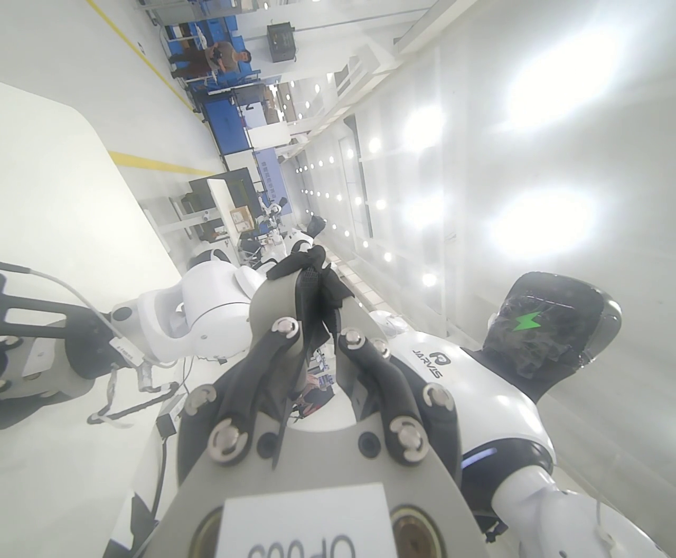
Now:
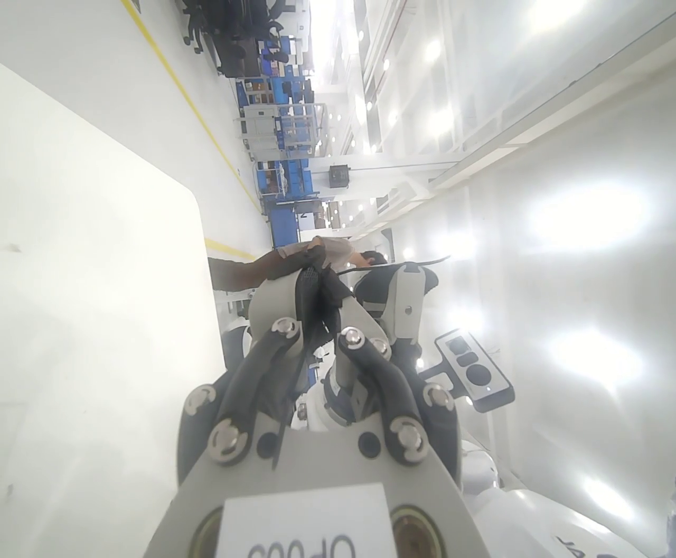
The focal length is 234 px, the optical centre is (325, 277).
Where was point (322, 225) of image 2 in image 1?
[274, 118]
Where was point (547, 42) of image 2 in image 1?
out of view
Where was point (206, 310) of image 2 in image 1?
[150, 244]
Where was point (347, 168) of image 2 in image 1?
[291, 28]
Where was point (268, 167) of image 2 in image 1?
[182, 34]
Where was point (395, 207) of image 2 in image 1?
[357, 85]
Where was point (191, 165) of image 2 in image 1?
[67, 46]
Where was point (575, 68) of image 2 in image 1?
out of view
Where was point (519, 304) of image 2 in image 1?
[478, 187]
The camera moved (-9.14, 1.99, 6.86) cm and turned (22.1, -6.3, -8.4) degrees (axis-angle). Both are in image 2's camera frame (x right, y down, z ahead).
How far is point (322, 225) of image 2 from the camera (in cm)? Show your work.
Same point in image 1: (274, 118)
Lens distortion: small
With the camera's turn undone = (274, 118) rotated by (-22.1, 6.3, 8.4) degrees = (320, 225)
Shift in x = 320 − 322 = -2 px, too small to triangulate
Estimated depth ≈ 973.3 cm
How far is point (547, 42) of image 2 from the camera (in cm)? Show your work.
Same point in image 1: out of view, so can't triangulate
Estimated depth ≈ 446.8 cm
